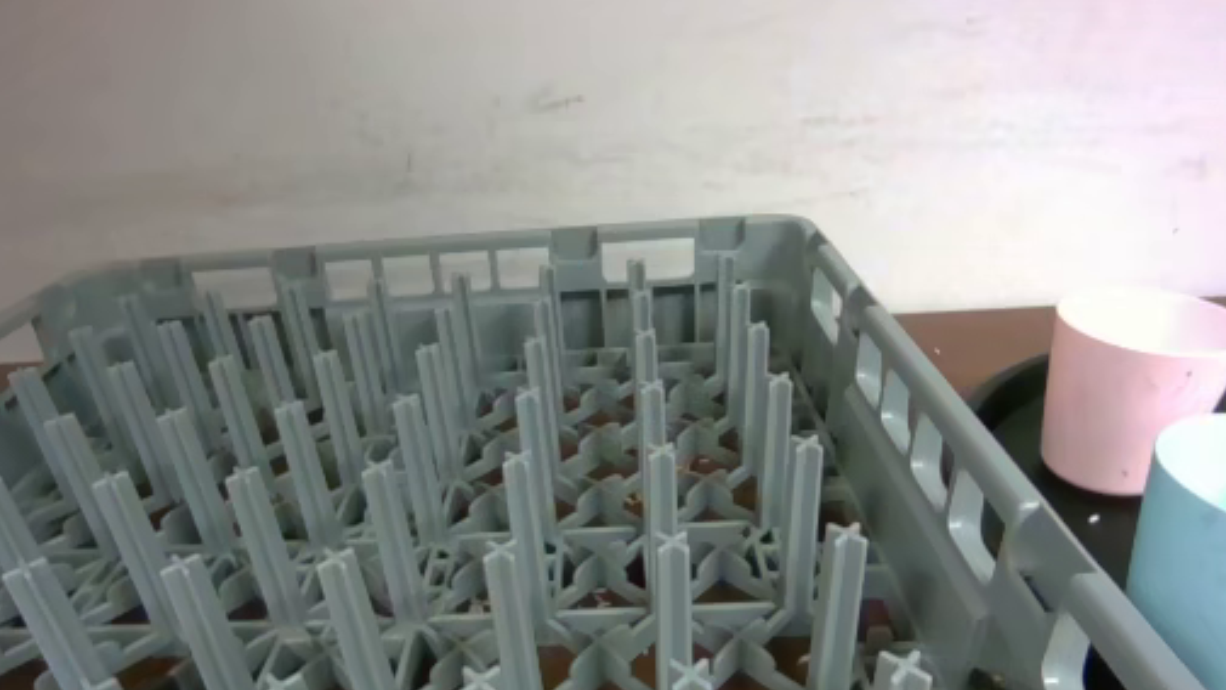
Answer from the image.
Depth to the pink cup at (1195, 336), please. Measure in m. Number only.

0.365

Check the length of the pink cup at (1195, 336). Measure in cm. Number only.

10.0

